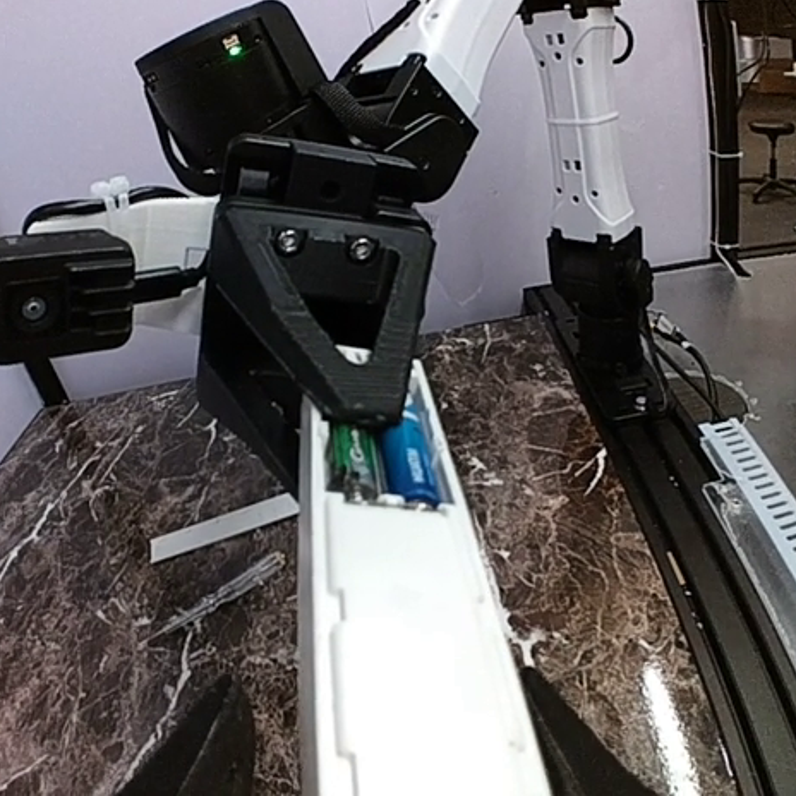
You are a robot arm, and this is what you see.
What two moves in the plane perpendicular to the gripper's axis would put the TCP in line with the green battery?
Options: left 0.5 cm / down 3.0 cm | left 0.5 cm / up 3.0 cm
left 0.5 cm / up 3.0 cm
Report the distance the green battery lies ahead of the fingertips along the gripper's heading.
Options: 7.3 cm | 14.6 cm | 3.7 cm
3.7 cm
